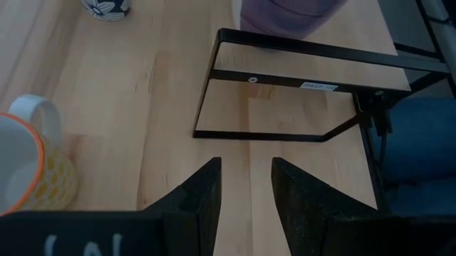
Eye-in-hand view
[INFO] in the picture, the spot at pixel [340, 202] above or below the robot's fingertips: below
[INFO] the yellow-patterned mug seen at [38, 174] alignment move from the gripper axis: left by 14 cm, then down by 3 cm
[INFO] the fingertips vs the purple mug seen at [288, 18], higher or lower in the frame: lower
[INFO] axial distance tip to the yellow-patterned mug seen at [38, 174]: 4 cm
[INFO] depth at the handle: 18 cm
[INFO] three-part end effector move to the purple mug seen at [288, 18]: right by 3 cm, then up by 7 cm, then forward by 7 cm
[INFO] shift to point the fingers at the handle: left by 18 cm, then up by 1 cm
